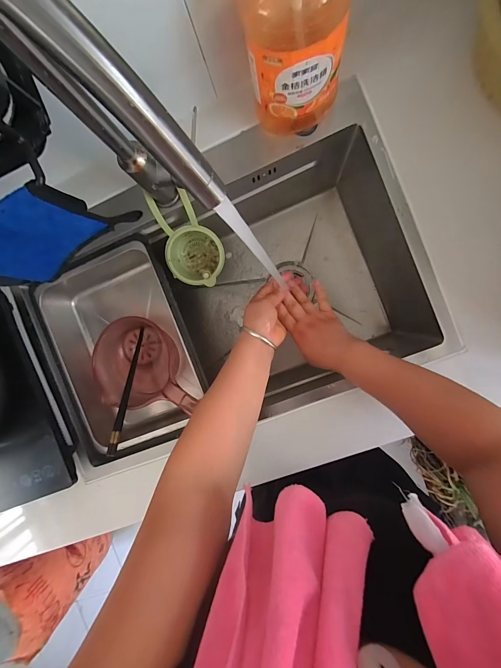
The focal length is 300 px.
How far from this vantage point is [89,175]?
1.694ft

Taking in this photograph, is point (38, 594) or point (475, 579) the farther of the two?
point (38, 594)

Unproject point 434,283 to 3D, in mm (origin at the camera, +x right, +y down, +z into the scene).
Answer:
(274, -75, 451)

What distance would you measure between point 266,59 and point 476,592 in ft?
1.627

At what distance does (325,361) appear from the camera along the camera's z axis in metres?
0.448

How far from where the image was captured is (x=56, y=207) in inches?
12.25

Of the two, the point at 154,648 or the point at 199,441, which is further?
the point at 199,441

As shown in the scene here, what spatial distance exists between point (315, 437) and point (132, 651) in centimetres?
37.9

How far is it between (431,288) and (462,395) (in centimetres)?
17.9

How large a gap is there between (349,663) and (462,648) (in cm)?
6.2

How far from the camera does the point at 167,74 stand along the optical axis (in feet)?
1.383

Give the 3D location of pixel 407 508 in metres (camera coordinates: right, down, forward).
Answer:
(0.119, 0.132, 0.229)

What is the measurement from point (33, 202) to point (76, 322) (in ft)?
1.199

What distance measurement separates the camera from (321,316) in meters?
0.480

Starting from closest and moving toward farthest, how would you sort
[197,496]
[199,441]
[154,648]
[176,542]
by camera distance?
[154,648] → [176,542] → [197,496] → [199,441]

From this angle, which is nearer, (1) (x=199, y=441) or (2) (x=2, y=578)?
(1) (x=199, y=441)

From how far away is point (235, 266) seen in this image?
68.6 cm

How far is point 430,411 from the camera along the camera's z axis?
0.352 m

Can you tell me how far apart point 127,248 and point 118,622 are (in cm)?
49.0

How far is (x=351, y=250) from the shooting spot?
65.9 cm

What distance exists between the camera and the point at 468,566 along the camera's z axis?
17.4 cm

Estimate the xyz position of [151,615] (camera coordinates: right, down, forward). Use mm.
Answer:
(-70, 199, 215)

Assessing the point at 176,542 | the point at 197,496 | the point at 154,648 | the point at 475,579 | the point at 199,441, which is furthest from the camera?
the point at 199,441
